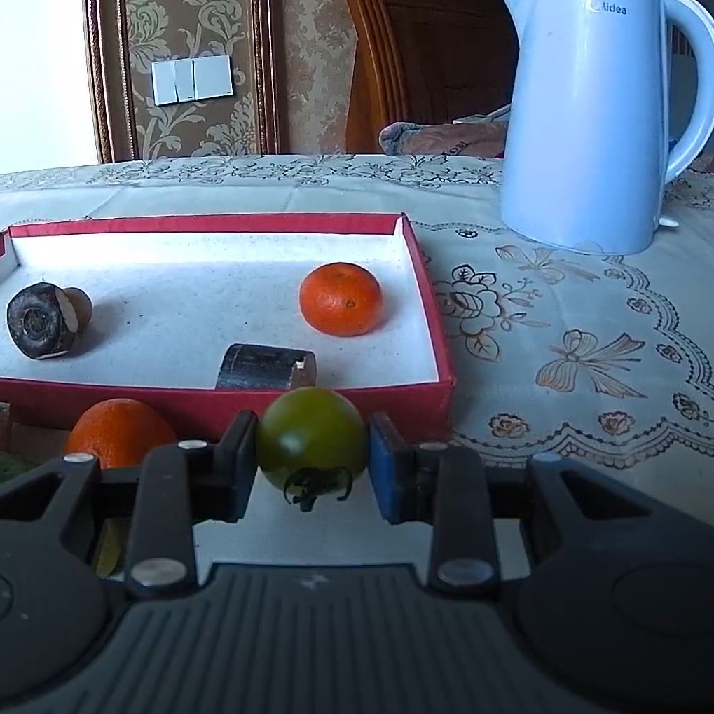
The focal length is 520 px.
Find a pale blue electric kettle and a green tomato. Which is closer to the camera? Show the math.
Pale blue electric kettle: pixel (586, 162), depth ≈ 36.4 cm
Green tomato: pixel (310, 434), depth ≈ 12.7 cm
Comparison: 12.7 < 36.4
Answer: green tomato
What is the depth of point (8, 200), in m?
0.584
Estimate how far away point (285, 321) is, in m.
0.299
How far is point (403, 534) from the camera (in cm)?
17.0
